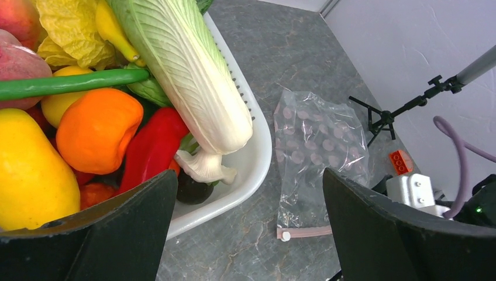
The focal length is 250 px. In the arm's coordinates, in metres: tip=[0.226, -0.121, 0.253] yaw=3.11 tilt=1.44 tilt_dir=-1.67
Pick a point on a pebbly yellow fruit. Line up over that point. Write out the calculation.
Pebbly yellow fruit: pixel (38, 184)
Where the gripper would land: (195, 215)
Error right in the picture ≈ -0.125 m
Error up in the picture ≈ 0.012 m
Picture right, in the arm's axes = (cos(yaw), sin(yaw)) = (cos(3.11), sin(3.11)) = (-1.000, 0.032)
Picture up, in the arm's axes = (-sin(yaw), cos(yaw)) = (-0.032, -1.000)
Move = error right × picture right + error up × picture up = -0.125 × (-1.000, 0.032) + 0.012 × (-0.032, -1.000) = (0.125, -0.016) m
Target = tip + move = (0.226, -0.121) + (0.125, -0.016) = (0.351, -0.137) m
Distance to move = √(0.125² + (-0.016)²) = 0.126 m
Lined up to begin with (within 0.02 m)? 0.126 ≥ 0.02, so no
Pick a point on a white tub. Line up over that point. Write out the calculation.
White tub: pixel (250, 159)
Where the gripper would land: (195, 215)
Error right in the picture ≈ 0.060 m
Error up in the picture ≈ 0.075 m
Picture right, in the arm's axes = (cos(yaw), sin(yaw)) = (cos(3.11), sin(3.11)) = (-1.000, 0.032)
Picture up, in the arm's axes = (-sin(yaw), cos(yaw)) = (-0.032, -1.000)
Move = error right × picture right + error up × picture up = 0.060 × (-1.000, 0.032) + 0.075 × (-0.032, -1.000) = (-0.062, -0.073) m
Target = tip + move = (0.226, -0.121) + (-0.062, -0.073) = (0.164, -0.194) m
Distance to move = √((-0.062)² + (-0.073)²) = 0.096 m
Lined up to begin with (within 0.02 m)? 0.096 ≥ 0.02, so no
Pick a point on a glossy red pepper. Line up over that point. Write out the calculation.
Glossy red pepper: pixel (155, 143)
Where the gripper would land: (195, 215)
Error right in the picture ≈ -0.046 m
Error up in the picture ≈ 0.075 m
Picture right, in the arm's axes = (cos(yaw), sin(yaw)) = (cos(3.11), sin(3.11)) = (-1.000, 0.032)
Picture up, in the arm's axes = (-sin(yaw), cos(yaw)) = (-0.032, -1.000)
Move = error right × picture right + error up × picture up = -0.046 × (-1.000, 0.032) + 0.075 × (-0.032, -1.000) = (0.044, -0.076) m
Target = tip + move = (0.226, -0.121) + (0.044, -0.076) = (0.270, -0.197) m
Distance to move = √(0.044² + (-0.076)²) = 0.088 m
Lined up to begin with (within 0.02 m)? 0.088 ≥ 0.02, so no
